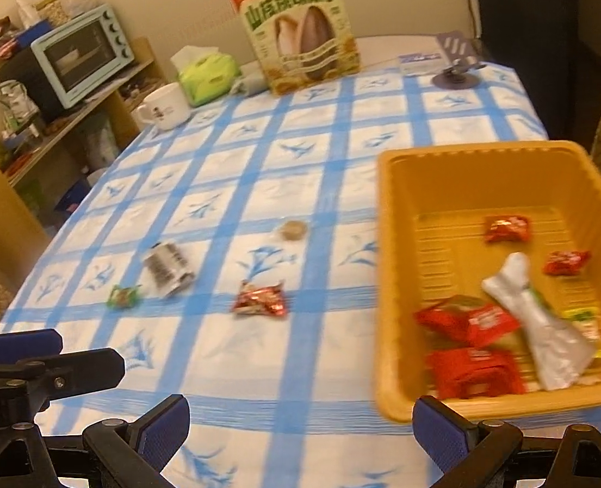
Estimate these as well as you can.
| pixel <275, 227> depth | 18.3 in. |
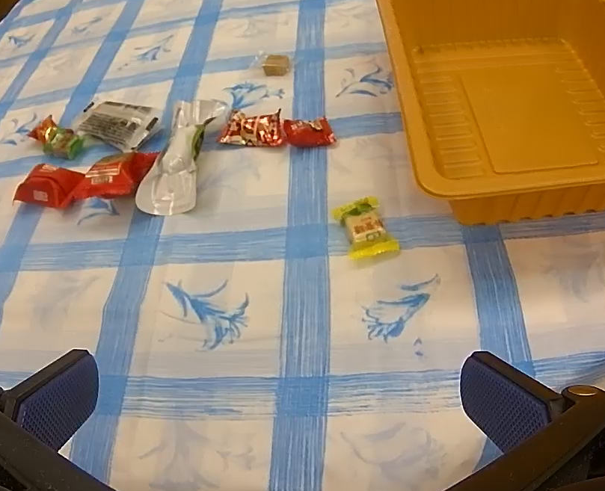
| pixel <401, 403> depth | 11.7 in. |
